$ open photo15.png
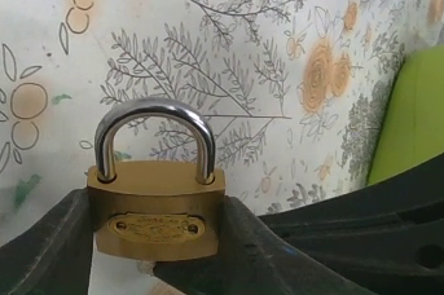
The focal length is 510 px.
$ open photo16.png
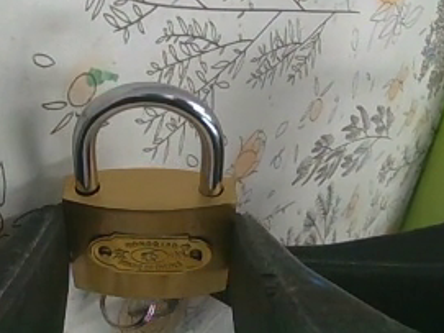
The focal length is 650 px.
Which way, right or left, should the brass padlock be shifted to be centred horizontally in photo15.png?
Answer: right
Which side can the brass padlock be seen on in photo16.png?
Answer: left
